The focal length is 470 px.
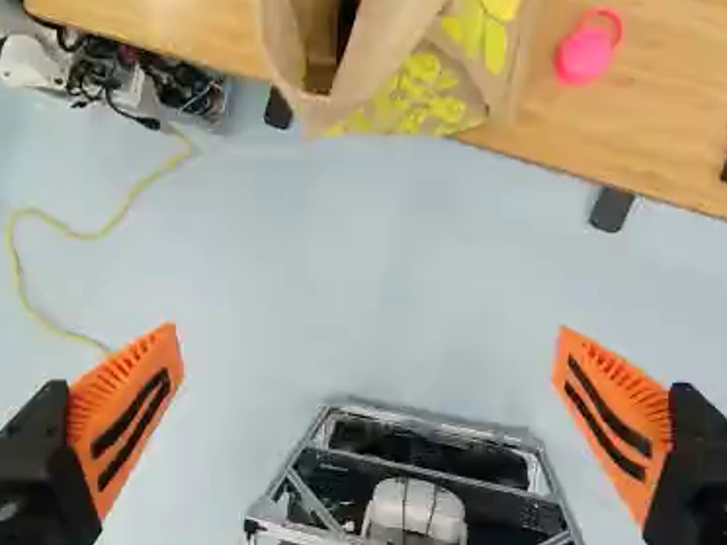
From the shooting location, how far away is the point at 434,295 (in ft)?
3.853

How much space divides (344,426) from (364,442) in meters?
0.058

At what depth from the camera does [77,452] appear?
9.0cm

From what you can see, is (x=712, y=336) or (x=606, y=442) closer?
(x=606, y=442)

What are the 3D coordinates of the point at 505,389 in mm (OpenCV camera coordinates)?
(347, 285, 1168)

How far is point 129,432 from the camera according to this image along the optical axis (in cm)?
10.9

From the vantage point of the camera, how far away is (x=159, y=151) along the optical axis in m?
1.252

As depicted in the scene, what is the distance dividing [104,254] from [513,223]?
1.107 meters

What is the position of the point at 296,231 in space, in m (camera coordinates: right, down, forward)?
(-0.176, -0.109, 1.218)

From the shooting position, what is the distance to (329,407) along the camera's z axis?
3.873ft

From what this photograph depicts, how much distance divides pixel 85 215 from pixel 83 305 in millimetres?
256

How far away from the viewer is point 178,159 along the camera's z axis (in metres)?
1.246

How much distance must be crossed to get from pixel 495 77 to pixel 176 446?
128.8cm

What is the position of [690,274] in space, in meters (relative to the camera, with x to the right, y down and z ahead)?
(0.744, 0.003, 1.057)

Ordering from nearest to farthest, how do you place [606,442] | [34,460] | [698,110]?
[34,460]
[606,442]
[698,110]

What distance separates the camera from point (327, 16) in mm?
277

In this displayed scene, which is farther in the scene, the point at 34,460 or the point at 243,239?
the point at 243,239

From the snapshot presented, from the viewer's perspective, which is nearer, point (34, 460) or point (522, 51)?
point (34, 460)

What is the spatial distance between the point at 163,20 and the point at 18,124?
110.4cm

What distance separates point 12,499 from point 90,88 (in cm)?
101.2

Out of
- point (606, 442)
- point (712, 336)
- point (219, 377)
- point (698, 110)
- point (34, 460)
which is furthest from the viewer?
point (219, 377)

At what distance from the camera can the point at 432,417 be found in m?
1.210

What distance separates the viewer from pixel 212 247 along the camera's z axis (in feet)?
4.134
